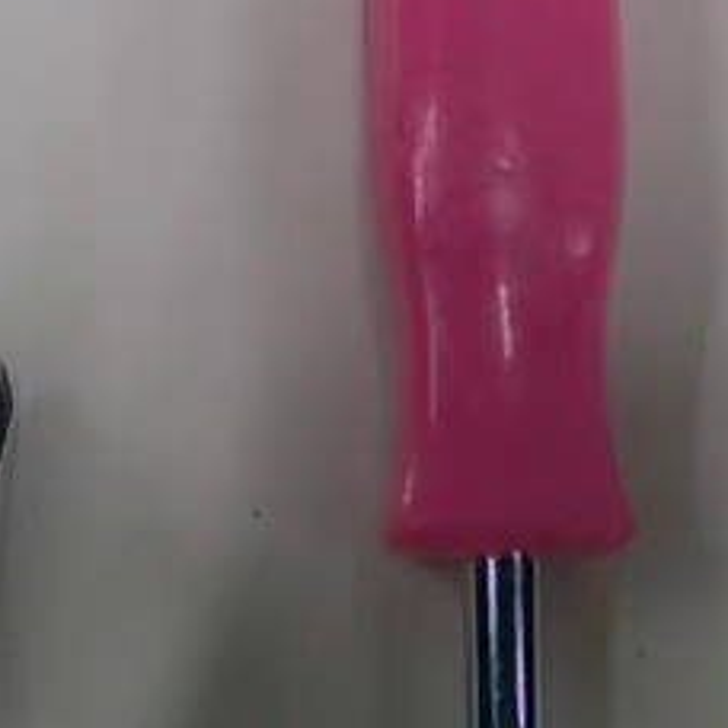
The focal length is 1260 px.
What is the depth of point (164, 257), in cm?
10.4
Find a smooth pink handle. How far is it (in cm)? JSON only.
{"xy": [496, 4], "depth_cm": 9.2}
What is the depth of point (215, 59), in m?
0.109
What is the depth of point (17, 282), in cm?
10.4
